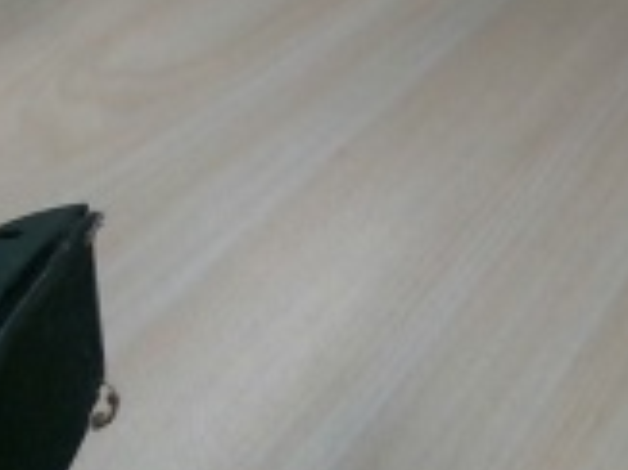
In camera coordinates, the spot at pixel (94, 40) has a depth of 24.3 centimetres.
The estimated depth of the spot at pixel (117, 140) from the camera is 22.0 centimetres.
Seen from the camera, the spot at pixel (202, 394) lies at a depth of 17.9 centimetres.
